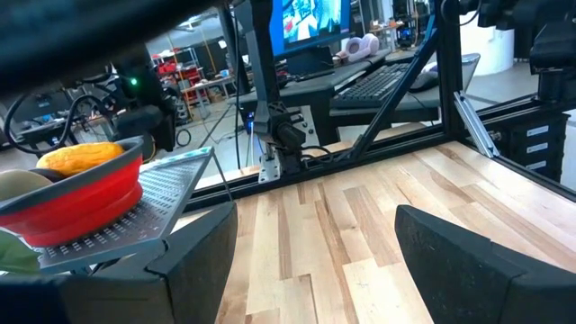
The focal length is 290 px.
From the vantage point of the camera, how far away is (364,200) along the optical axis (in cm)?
51.9

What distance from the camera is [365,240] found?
0.423 meters

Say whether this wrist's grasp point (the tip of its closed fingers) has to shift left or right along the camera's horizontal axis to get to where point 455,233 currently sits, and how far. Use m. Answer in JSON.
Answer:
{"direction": "right", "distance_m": 0.035}

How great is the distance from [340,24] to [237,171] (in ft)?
2.654

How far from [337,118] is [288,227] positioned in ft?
1.526

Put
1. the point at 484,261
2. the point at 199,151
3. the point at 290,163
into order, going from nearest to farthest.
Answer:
the point at 484,261
the point at 199,151
the point at 290,163

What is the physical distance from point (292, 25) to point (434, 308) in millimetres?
1058

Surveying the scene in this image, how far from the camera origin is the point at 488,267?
0.208 feet

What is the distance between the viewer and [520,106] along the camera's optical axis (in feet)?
2.127

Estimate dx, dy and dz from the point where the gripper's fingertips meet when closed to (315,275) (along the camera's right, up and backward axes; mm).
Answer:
(23, -128, -277)

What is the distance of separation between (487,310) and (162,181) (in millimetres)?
488

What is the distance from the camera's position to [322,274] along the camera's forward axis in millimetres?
386

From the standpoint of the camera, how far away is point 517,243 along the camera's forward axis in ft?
1.136

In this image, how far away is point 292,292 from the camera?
0.371 metres

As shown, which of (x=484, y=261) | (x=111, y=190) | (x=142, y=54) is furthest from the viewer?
(x=142, y=54)

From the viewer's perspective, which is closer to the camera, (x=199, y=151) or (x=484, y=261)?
(x=484, y=261)

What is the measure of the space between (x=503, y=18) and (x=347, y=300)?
22.84 inches

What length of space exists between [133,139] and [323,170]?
378mm

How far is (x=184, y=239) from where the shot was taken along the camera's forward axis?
7.4 cm

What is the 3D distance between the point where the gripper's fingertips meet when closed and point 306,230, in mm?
382

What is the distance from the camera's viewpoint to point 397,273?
1.162 ft

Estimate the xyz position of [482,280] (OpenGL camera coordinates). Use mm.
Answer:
(43, -26, -65)

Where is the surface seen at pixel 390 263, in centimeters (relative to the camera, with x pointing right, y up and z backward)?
(12.7, -12.6, -37.2)

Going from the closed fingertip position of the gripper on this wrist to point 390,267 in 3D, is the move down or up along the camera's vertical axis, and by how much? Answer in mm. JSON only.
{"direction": "down", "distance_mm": 111}

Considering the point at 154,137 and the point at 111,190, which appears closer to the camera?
the point at 111,190

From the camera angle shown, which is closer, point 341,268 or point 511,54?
point 341,268

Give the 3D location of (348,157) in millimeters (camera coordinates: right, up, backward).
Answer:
(128, 17, -642)
